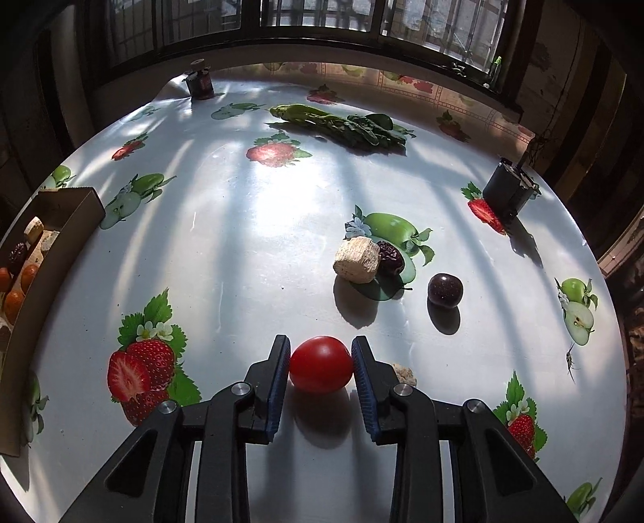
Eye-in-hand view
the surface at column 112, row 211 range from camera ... 190 mm
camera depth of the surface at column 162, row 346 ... 129 mm
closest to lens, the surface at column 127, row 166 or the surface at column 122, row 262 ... The surface at column 122, row 262
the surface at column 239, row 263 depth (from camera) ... 167 mm
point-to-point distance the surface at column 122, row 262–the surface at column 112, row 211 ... 88 mm
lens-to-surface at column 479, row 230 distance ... 216 mm
